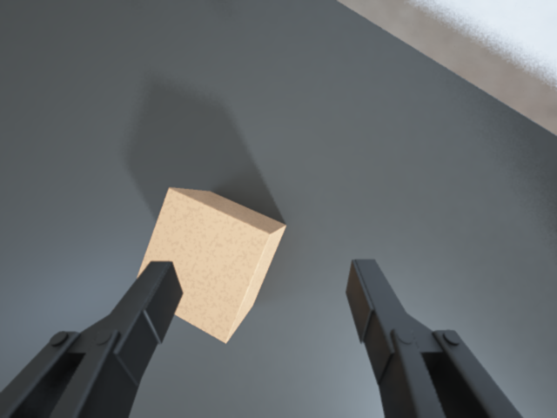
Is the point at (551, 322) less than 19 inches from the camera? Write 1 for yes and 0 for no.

1

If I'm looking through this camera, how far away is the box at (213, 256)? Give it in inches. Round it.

around 8 inches

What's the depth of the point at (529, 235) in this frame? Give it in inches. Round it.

around 9 inches

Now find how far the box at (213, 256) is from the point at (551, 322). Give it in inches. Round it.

around 13 inches

